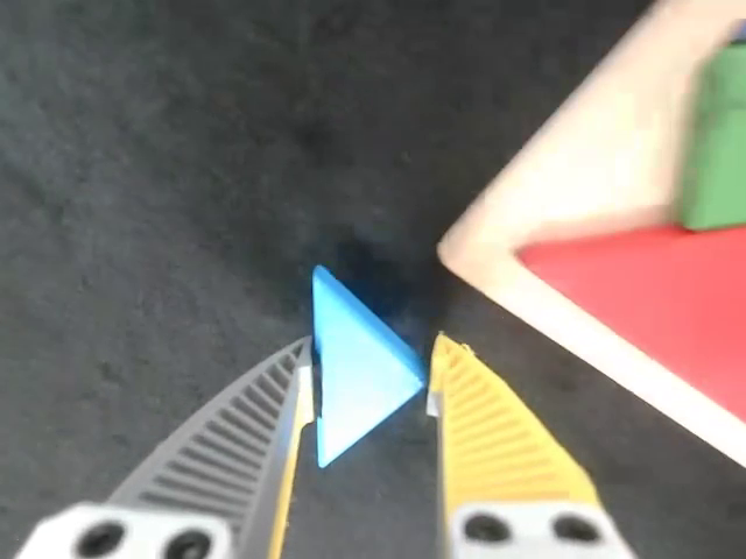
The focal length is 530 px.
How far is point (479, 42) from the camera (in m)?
0.098
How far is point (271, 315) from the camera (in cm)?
12.5
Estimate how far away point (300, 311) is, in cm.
12.5
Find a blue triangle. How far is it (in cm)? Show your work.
Position in the image: (353, 375)
Edge pixels: (318, 366), (420, 362)
Size in the image = √((420 - 318)² + (366 - 362)²) = 102 px
True size ≈ 2.3 cm
Distance = focal length · true size / size in the image = 530 · 2.3 / 102 = 12.0 cm
